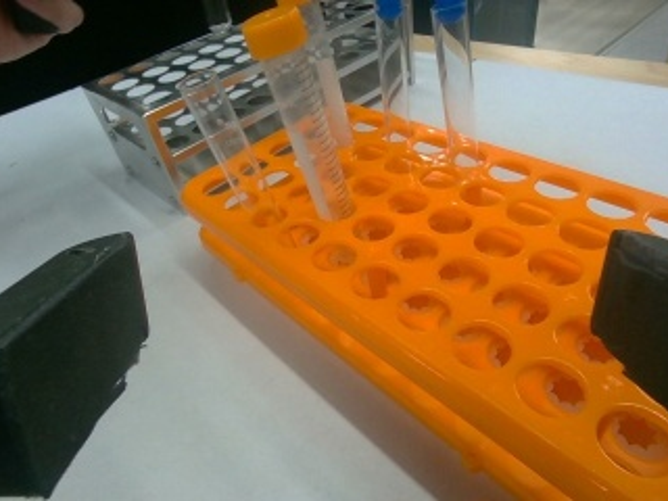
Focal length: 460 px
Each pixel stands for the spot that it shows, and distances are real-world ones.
How long would a straight line from the point at x=330, y=456 to the point at x=646, y=24 be?
=> 113.4 in
What's the range from the camera to the point at x=418, y=299?
=> 6.3 in
What's the depth to the point at x=646, y=24?
=> 88.9 in
Farther one, the point at x=330, y=456 or the point at x=257, y=318?
=> the point at x=257, y=318
In terms of distance to the camera, which is greater: the point at x=543, y=364 or the point at x=531, y=268?
=> the point at x=531, y=268
Depth estimate for the point at x=399, y=239, please.
=> 7.2 in
Estimate, in the real 3D scene, the distance from the point at x=531, y=268 to the point at x=257, y=318.
=> 5.1 in
